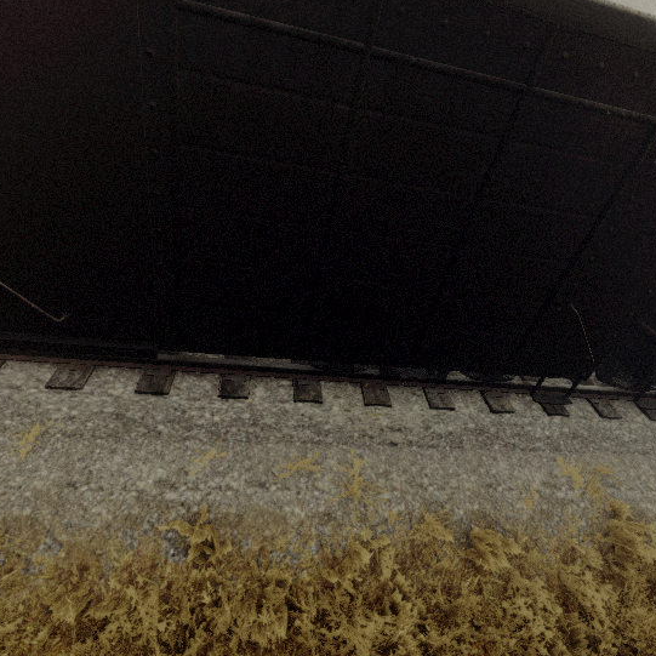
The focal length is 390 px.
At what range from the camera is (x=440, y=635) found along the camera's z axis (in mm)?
3946

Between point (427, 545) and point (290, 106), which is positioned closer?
point (290, 106)

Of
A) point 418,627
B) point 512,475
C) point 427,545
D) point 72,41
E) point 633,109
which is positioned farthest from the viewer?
point 512,475

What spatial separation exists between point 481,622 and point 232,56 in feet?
18.5

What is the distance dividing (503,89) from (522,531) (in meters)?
5.02

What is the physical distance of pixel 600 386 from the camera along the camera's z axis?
7291mm

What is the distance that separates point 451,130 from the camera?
3.11 m

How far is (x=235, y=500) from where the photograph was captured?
176 inches

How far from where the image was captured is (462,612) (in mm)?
4153

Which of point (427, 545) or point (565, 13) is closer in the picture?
point (565, 13)

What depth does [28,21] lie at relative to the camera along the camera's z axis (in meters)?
2.40

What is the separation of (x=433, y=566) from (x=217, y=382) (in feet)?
11.5

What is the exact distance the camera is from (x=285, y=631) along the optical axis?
3.76 m

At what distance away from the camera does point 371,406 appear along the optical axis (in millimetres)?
5744

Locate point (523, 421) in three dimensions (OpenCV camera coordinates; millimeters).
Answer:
(3061, 1446, 6140)

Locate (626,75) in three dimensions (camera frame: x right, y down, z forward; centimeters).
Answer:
(240, -203, 298)

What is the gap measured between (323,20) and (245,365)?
4.18 meters

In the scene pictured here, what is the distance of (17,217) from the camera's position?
3165 millimetres

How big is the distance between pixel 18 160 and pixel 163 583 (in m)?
4.05

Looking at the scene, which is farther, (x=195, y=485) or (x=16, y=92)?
(x=195, y=485)

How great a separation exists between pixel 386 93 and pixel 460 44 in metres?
0.62

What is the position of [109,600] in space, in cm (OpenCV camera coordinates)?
(-209, 261, 390)

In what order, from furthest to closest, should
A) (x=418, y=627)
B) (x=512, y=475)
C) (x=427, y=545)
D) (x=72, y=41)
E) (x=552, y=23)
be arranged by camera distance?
(x=512, y=475) → (x=427, y=545) → (x=418, y=627) → (x=552, y=23) → (x=72, y=41)
